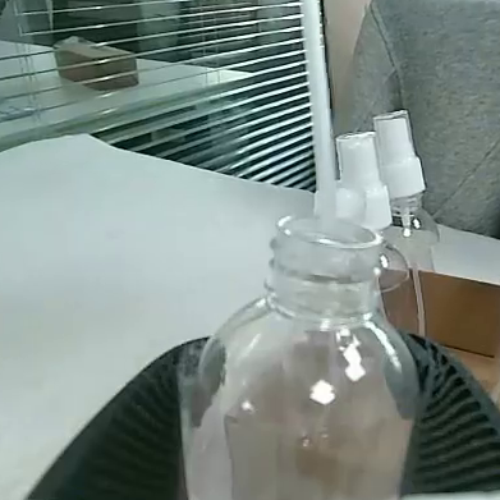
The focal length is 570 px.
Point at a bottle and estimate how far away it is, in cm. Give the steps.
Location: (304, 404)
Edges: (196, 382), (416, 402)
Span in the image = √((416 - 196)² + (402 - 382)²) = 221 px
Real span ≈ 4.3 cm
Depth = focal length · real span / span in the image = 570 · 4.3 / 221 = 11.1 cm
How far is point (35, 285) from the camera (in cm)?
48.3
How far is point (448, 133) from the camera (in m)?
0.567
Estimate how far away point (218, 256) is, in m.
0.543
